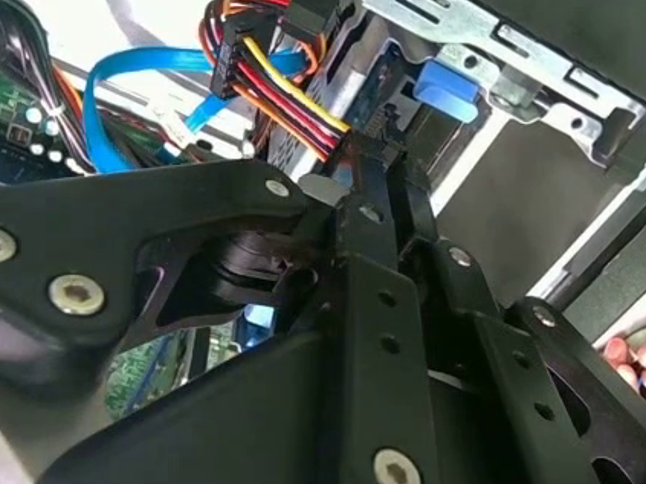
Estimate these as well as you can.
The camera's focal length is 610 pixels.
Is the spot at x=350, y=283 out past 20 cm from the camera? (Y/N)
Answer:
N
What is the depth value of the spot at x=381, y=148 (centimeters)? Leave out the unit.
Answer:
15.3
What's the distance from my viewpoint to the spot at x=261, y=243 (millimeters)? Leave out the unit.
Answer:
114
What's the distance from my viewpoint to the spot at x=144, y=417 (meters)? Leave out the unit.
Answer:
0.069
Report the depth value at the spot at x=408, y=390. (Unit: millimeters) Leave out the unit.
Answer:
79
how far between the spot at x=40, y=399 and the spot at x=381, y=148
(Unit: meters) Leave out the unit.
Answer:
0.103
